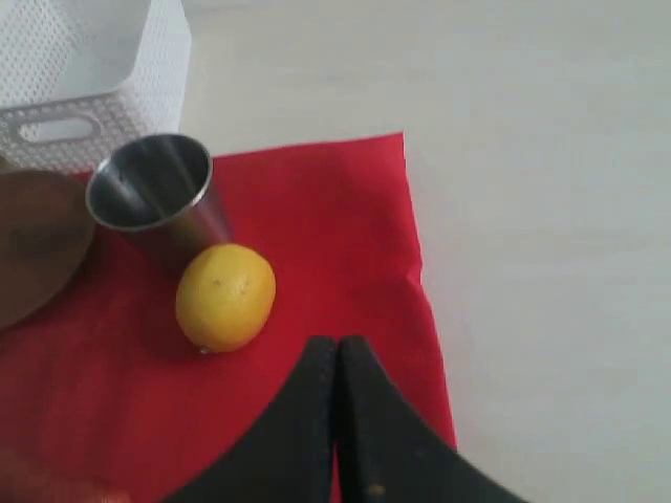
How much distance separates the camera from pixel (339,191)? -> ~35.8cm
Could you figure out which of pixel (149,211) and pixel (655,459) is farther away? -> Pixel (149,211)
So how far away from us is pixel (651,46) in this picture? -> ~42.9cm
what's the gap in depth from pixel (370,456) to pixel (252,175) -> ~31.3cm
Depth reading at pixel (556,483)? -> ~25.9cm
